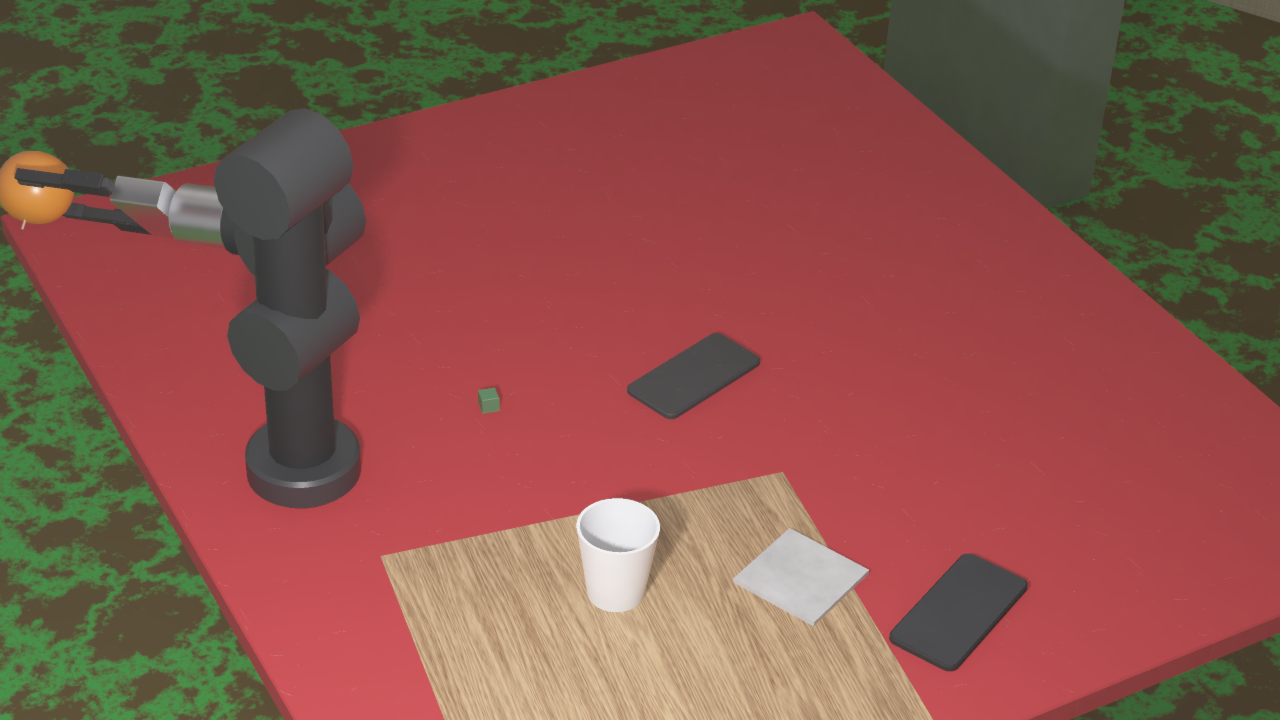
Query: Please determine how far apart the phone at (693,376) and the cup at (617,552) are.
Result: 39 cm
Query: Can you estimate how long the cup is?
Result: 11 cm
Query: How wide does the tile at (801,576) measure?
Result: 10 cm
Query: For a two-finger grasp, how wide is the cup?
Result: 7 cm
